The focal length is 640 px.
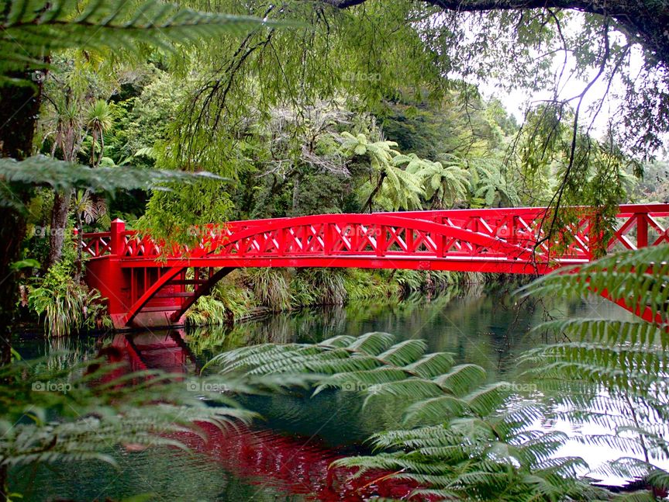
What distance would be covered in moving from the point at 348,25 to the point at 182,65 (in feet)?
5.07

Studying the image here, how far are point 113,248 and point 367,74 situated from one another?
10531mm

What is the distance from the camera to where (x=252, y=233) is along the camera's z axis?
1228 centimetres

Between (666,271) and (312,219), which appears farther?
(312,219)

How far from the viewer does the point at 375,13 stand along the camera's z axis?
19.3ft

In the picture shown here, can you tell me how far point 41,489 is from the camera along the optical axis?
5746 mm

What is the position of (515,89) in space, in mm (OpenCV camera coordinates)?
(1686, -1505, 5930)

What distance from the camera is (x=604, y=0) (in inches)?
161

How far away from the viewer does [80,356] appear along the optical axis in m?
11.2

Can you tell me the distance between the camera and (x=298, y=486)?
19.6 ft

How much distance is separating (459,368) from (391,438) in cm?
90

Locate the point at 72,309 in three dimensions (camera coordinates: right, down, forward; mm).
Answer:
(-5343, 1202, 13127)

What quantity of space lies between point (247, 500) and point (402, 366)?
3.87 m

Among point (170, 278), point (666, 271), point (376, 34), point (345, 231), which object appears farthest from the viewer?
point (170, 278)

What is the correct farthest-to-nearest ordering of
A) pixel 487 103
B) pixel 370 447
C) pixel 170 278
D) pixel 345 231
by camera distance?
pixel 487 103
pixel 170 278
pixel 345 231
pixel 370 447

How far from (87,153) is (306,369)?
1626cm

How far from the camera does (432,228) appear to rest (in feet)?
29.7

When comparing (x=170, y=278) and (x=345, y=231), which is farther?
(x=170, y=278)

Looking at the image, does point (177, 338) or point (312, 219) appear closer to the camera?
point (312, 219)

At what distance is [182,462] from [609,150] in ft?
16.2

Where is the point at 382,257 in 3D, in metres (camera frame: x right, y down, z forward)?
(0.73, 0.09, 9.74)

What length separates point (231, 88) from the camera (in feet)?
19.6

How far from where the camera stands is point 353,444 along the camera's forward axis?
23.4 ft
